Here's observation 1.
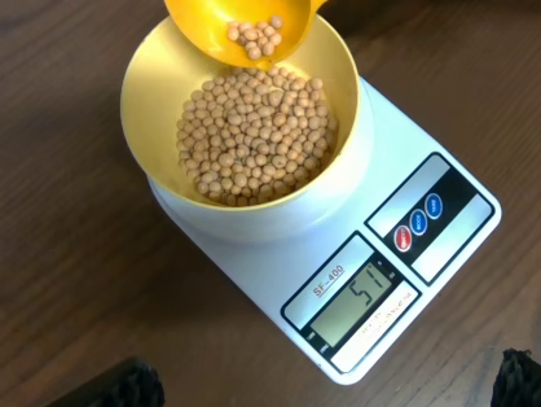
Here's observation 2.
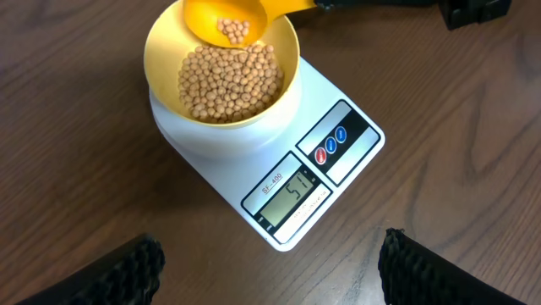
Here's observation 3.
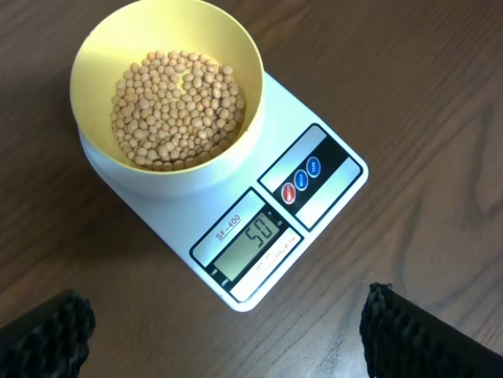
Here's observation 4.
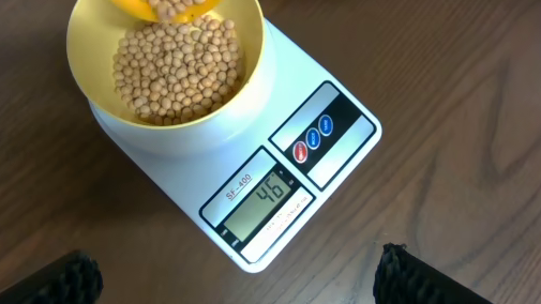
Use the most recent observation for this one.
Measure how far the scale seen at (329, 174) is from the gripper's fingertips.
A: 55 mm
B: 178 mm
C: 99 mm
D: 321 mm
B
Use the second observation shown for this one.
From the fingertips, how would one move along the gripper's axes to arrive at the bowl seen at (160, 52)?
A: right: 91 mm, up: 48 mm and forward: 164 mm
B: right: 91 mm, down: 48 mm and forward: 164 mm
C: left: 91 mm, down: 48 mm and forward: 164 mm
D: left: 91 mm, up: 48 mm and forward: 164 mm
D
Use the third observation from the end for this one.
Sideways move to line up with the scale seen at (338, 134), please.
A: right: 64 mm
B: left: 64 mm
A
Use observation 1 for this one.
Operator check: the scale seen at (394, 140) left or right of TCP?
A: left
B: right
B
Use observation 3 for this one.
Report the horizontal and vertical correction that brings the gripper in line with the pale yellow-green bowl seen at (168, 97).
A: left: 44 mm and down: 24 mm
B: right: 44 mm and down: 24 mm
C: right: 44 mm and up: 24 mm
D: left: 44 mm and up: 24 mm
D
